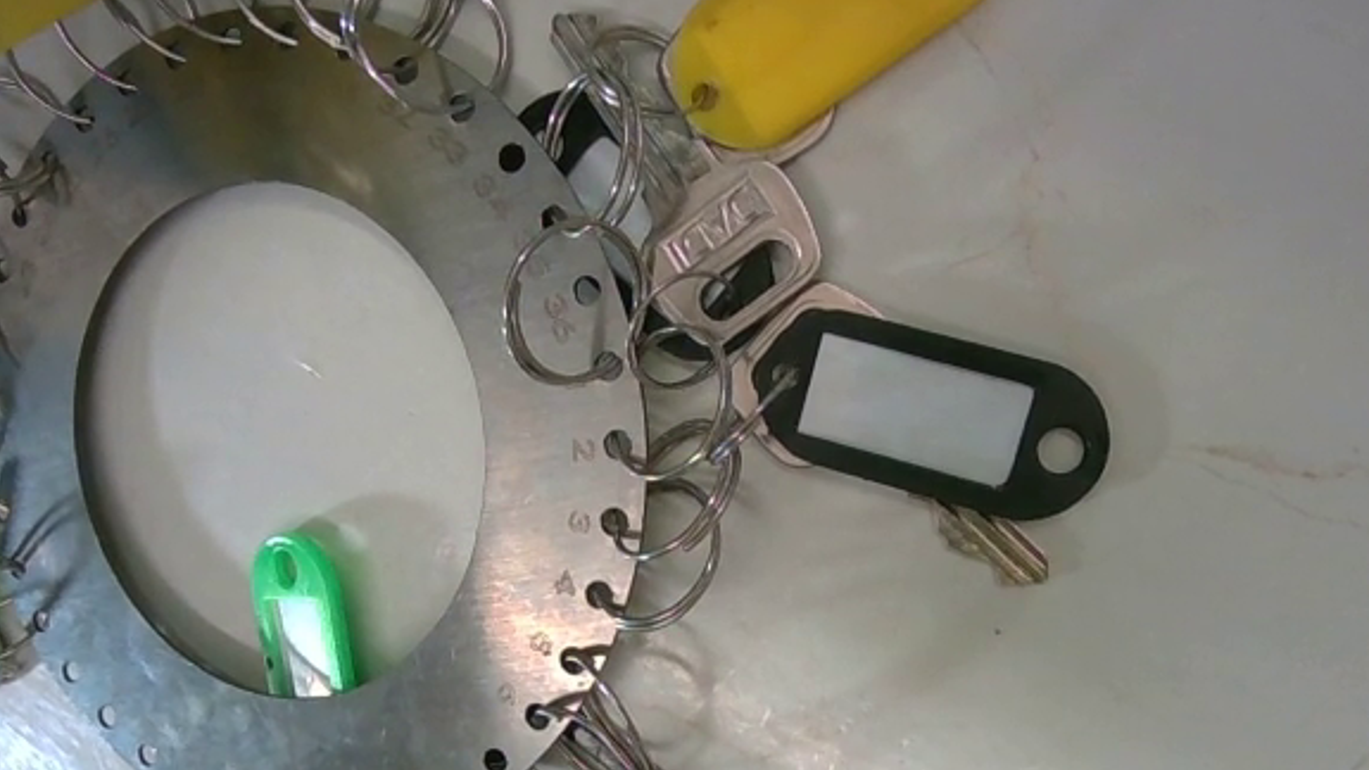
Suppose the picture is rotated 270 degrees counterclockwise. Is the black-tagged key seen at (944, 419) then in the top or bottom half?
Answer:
Bottom
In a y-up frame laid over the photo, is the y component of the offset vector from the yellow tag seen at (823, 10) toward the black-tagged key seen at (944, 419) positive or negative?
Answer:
Negative
